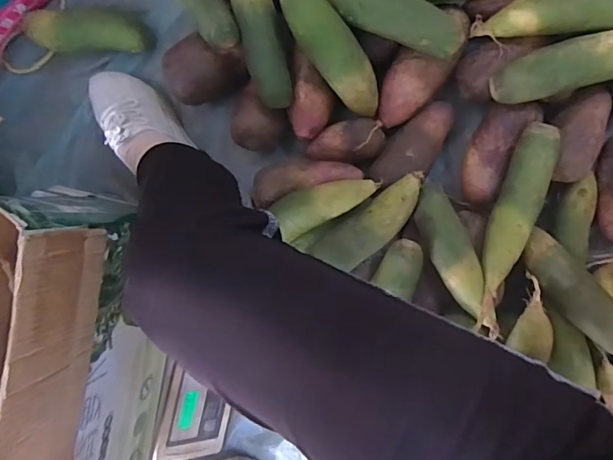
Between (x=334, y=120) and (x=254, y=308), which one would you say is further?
(x=334, y=120)

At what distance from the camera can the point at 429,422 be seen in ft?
1.020

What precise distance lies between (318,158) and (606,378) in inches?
17.86

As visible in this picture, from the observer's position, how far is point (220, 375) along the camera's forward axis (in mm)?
316

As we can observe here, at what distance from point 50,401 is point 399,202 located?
39.4 cm

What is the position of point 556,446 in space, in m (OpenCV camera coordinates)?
(0.171, 0.148, 0.298)

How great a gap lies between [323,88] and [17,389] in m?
0.447

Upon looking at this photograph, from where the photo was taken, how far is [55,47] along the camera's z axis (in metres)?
0.687

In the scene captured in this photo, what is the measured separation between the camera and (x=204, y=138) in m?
0.688

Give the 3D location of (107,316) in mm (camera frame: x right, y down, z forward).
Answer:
(-188, 82, 455)

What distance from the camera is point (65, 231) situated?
368 mm

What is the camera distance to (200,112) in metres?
0.699

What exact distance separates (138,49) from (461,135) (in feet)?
1.581

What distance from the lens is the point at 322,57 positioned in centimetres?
53.6

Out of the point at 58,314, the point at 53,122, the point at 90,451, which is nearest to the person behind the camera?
the point at 58,314

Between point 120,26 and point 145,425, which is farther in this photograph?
point 120,26

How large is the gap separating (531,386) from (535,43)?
0.427 m

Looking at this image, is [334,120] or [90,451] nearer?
[90,451]

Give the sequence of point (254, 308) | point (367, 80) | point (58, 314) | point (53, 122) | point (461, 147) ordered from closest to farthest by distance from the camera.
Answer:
point (254, 308), point (58, 314), point (367, 80), point (461, 147), point (53, 122)

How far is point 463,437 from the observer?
303mm

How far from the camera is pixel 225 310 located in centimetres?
31.6

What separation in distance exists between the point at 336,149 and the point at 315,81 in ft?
0.302

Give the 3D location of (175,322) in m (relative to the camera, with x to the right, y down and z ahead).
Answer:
(-0.083, 0.059, 0.302)
